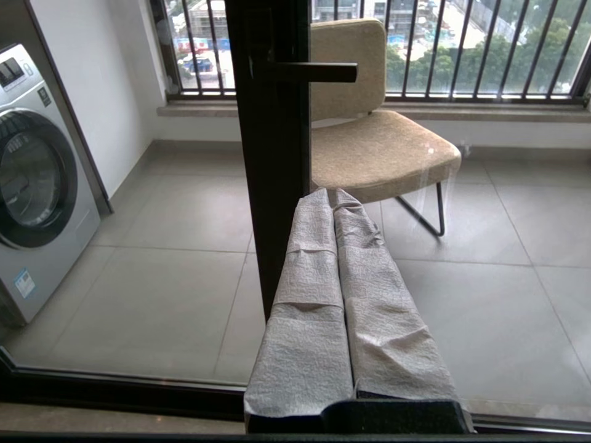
How far away from the viewer does the surface at (x=65, y=383) sit (metres)?
Answer: 1.19 meters
Depth reading at the small blue-and-white sticker (metres)?
Answer: 1.37 meters
As seen in the photo, which lies farther from the camera: the surface at (x=356, y=48) or the black lever handle?
Answer: The surface at (x=356, y=48)
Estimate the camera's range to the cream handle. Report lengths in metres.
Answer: I don't see a cream handle.
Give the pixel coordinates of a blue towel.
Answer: There isn't a blue towel in this view.
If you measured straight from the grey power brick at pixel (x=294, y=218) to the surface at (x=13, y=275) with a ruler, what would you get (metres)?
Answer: I can't tell, because I don't see any grey power brick.
